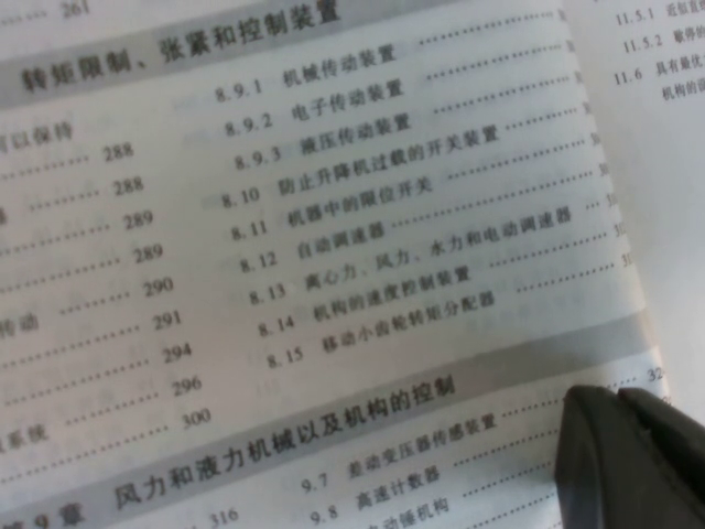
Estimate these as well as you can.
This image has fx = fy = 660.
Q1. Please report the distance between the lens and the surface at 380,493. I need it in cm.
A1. 11.8 centimetres

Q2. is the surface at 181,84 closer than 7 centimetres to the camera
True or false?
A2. False

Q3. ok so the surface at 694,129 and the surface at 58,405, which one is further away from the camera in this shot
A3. The surface at 694,129

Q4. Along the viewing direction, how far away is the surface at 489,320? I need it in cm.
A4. 12.5 centimetres

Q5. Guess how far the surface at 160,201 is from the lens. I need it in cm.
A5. 11.2 centimetres

